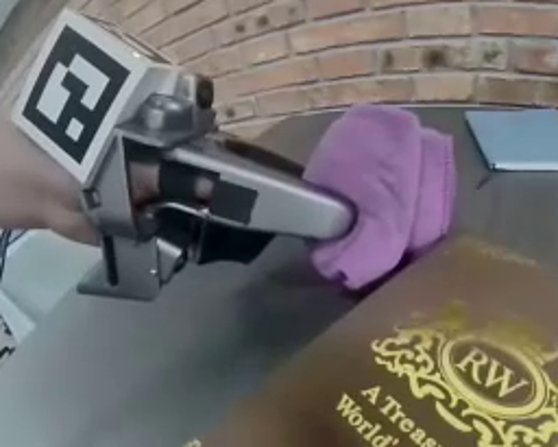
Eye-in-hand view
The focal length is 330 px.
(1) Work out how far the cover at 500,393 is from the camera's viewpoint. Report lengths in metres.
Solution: The camera is separated from the cover at 500,393 by 0.094 m.
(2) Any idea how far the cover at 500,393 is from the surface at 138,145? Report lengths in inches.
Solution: The actual distance between the cover at 500,393 and the surface at 138,145 is close to 7.6 in.
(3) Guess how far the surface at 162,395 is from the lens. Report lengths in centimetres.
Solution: The range from the camera to the surface at 162,395 is 21.3 cm.
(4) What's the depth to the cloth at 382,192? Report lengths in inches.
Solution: The camera is separated from the cloth at 382,192 by 7.1 in.
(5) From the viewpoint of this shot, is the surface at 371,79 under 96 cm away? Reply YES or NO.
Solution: YES
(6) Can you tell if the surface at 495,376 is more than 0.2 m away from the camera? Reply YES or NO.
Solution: NO
